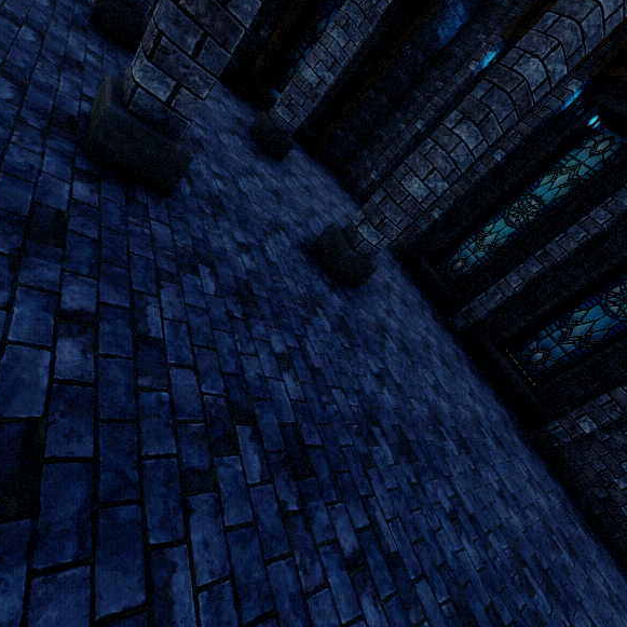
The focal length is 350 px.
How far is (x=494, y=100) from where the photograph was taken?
394cm

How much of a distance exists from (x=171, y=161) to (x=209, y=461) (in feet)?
8.38

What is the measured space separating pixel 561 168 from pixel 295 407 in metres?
9.11

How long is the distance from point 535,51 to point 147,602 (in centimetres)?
552

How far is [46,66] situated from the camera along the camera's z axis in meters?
3.43

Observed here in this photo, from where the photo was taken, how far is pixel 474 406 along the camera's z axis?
5.75 metres

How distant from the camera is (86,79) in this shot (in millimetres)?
3843

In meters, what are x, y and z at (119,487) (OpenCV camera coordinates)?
(-0.83, 0.74, 1.47)

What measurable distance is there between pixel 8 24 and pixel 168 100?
2247 millimetres

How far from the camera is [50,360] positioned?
1.62 metres

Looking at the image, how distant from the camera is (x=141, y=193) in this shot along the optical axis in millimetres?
3092

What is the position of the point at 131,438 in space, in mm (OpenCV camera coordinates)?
(-866, 597, 1640)

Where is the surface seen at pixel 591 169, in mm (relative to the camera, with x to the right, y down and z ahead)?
(6212, -3192, 7693)

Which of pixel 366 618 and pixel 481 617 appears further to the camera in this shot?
pixel 481 617

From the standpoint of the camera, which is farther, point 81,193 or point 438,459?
point 438,459

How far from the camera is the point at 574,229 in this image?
23.6 ft

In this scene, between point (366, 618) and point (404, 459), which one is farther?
point (404, 459)

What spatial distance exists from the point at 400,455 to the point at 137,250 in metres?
2.82

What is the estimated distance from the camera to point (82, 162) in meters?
2.80

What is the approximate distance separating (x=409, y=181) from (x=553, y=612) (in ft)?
15.7

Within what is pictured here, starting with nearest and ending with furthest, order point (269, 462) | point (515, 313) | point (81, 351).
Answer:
point (81, 351) → point (269, 462) → point (515, 313)

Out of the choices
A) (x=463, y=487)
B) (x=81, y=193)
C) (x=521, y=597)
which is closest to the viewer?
(x=81, y=193)

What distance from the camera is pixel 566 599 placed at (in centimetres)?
353
